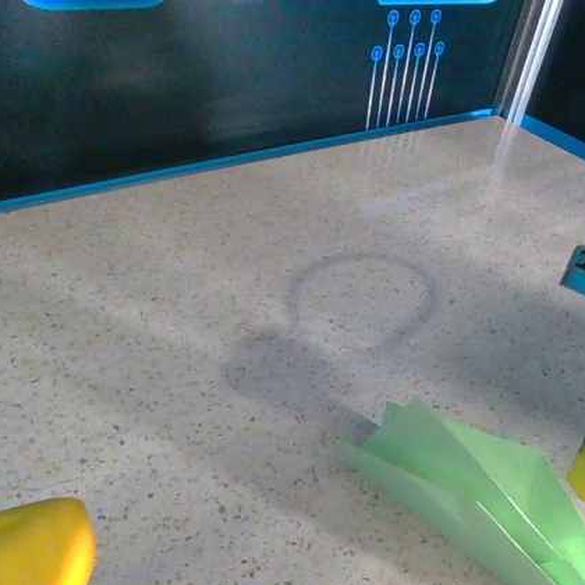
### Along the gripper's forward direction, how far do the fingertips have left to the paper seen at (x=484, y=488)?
5.8 in

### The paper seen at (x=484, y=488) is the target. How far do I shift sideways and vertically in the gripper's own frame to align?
2.5 in to the right, 5.0 in down

